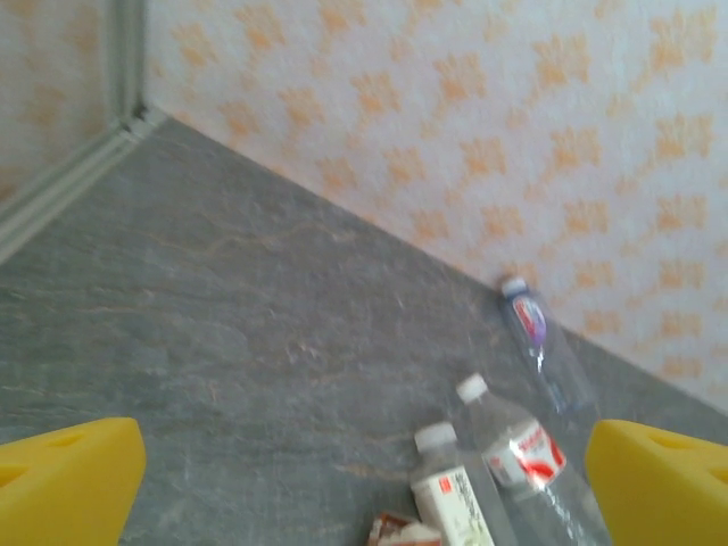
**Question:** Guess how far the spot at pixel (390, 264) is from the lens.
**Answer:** Approximately 58.8 cm.

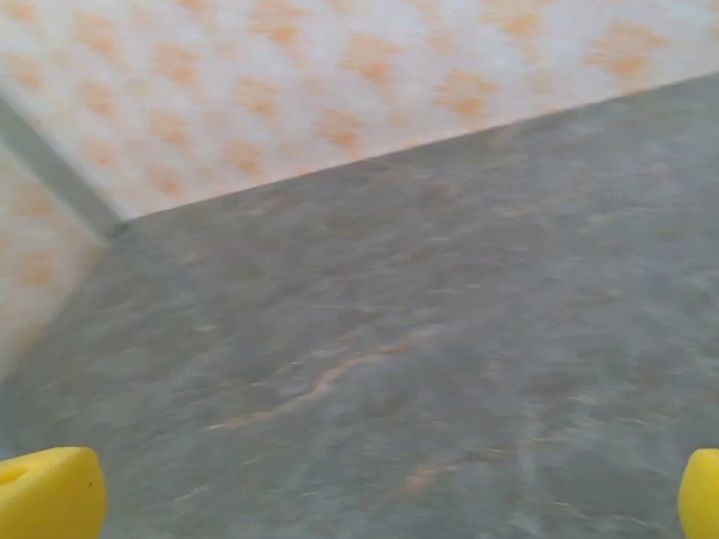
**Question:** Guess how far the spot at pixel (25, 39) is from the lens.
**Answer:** Approximately 66.3 cm.

